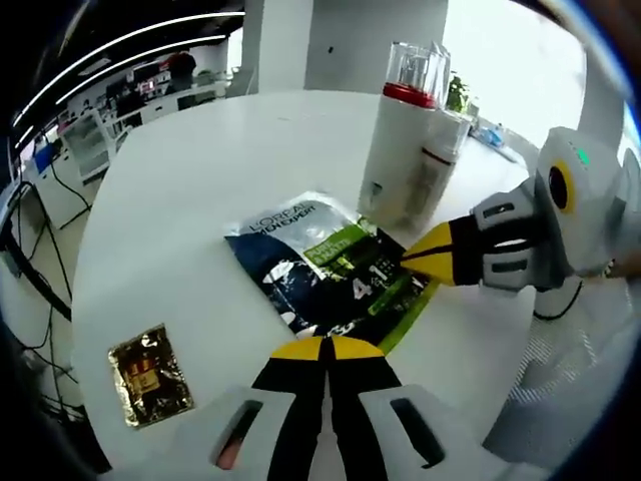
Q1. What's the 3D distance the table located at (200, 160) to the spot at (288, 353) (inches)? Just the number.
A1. 12.2

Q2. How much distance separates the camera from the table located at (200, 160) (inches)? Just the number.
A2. 10.7

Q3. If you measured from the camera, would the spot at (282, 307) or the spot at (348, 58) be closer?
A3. spot at (282, 307)

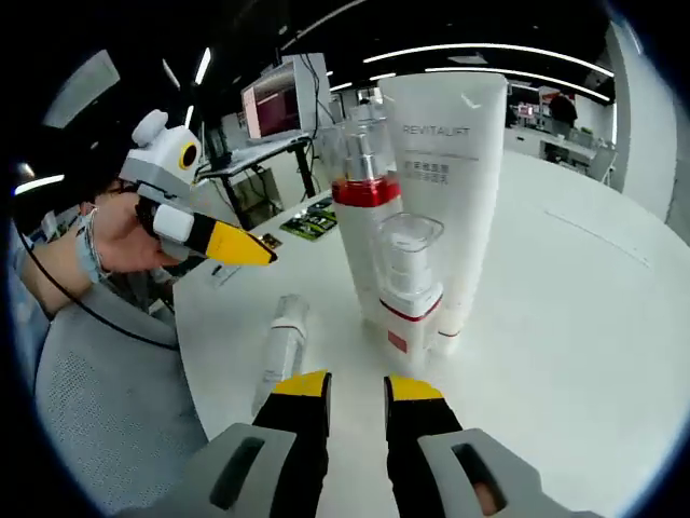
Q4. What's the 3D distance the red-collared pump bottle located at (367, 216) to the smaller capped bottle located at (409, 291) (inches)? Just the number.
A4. 2.0

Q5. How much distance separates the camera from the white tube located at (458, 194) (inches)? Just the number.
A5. 3.5

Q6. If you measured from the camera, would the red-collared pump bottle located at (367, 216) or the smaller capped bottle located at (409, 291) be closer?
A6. smaller capped bottle

